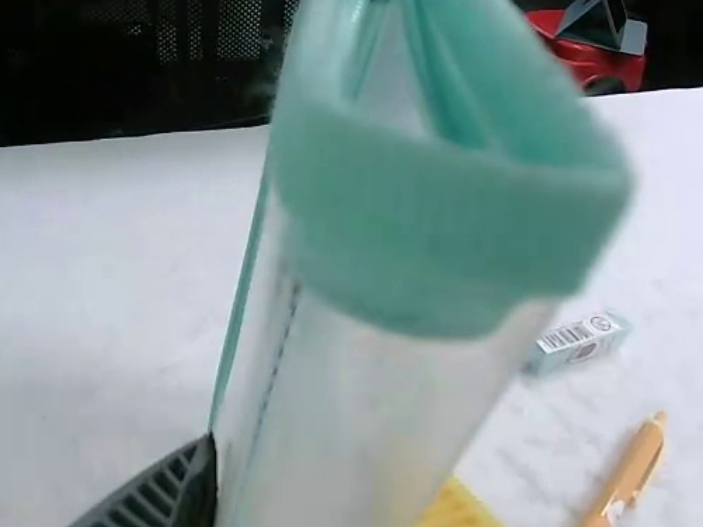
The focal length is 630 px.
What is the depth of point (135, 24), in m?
0.525
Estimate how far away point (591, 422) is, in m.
0.304
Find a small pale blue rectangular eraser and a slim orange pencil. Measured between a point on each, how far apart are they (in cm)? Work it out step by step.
Small pale blue rectangular eraser: pixel (581, 339), depth ≈ 32.5 cm
Slim orange pencil: pixel (618, 499), depth ≈ 27.0 cm
Difference across the image ≈ 6.8 cm
Depth difference = 32.5 - 27.0 = 5.5 cm
Total distance = sqrt(difference across the image^2 + depth difference^2) = sqrt(6.8^2 + 5.5^2) = 8.7 cm
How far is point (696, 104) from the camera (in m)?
0.535
